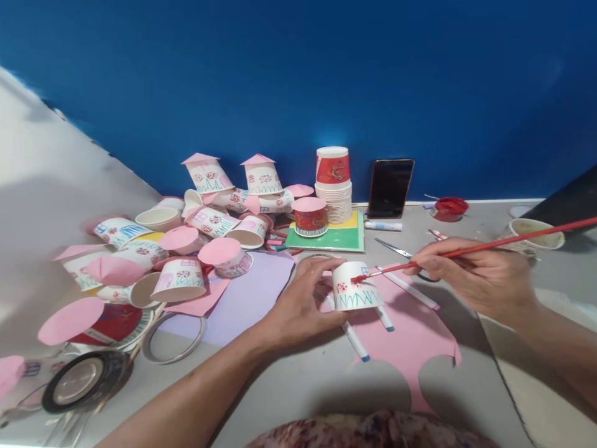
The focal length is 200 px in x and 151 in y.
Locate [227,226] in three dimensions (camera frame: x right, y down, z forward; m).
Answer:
(-0.125, 0.006, 0.375)

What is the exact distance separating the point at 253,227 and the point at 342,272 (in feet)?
0.649

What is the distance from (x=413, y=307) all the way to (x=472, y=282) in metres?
0.167

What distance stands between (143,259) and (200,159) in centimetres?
23.1

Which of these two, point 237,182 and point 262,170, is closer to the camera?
point 262,170

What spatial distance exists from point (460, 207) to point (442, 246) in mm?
315

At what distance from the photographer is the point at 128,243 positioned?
14.39 inches

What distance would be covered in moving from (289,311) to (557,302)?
386 mm

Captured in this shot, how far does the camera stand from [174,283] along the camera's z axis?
31.3cm

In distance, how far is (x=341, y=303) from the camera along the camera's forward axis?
0.236m

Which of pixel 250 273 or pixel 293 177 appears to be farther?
pixel 293 177

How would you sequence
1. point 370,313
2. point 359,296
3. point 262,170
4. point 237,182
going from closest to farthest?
point 359,296, point 370,313, point 262,170, point 237,182

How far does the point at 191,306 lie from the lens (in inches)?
13.32

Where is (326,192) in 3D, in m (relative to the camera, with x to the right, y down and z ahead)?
(0.054, -0.078, 0.372)

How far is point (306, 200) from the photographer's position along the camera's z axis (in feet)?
1.219

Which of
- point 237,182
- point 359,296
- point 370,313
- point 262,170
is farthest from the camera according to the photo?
point 237,182

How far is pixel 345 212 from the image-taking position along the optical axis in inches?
16.25

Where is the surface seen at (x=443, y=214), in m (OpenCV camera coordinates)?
(0.315, -0.026, 0.397)

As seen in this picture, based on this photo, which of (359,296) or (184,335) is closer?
(359,296)

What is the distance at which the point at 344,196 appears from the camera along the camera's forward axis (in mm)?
384

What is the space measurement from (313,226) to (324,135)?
0.251 meters

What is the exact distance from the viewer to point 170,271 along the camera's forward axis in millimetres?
331

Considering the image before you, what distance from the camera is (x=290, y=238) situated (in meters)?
0.419
